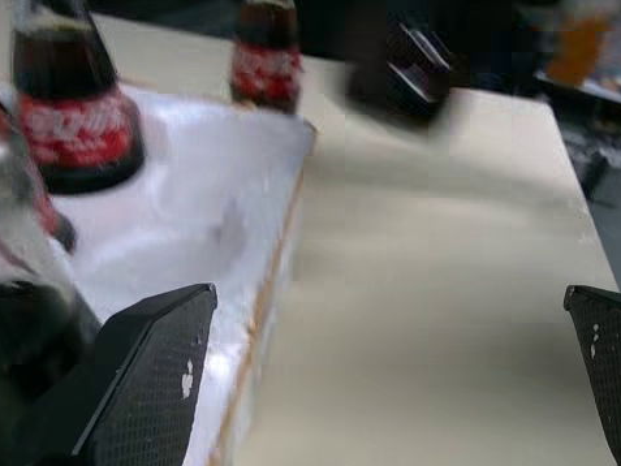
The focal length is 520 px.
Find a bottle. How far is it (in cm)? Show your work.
Location: (80, 123)
Edges: (14, 84), (105, 49)
Size in pixels = √((105 − 14)² + (84 − 49)²) = 97 px
Real size ≈ 4.5 cm
Distance from the camera = focal length × real size ÷ size in pixels = 520 × 4.5 ÷ 97 = 24.1 cm
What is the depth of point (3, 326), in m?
0.100
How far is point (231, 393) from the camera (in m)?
0.159
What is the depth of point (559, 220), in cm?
44.8
